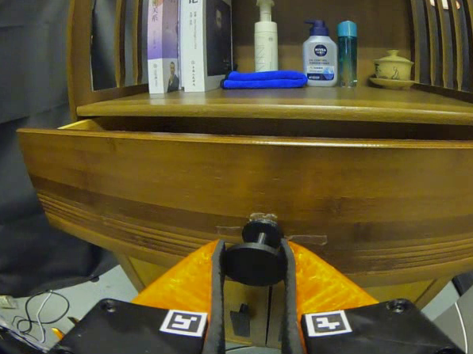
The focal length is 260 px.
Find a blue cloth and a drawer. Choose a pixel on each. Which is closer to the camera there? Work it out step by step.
Blue cloth: at (278, 78), depth: about 41.4 cm
Drawer: at (413, 199), depth: about 13.5 cm
Depths: 13.5 < 41.4
Closer: drawer
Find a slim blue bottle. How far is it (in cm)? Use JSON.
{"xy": [345, 27], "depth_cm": 41.3}
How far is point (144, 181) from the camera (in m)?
0.163
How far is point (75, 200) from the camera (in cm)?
18.8
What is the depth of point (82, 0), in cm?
24.3
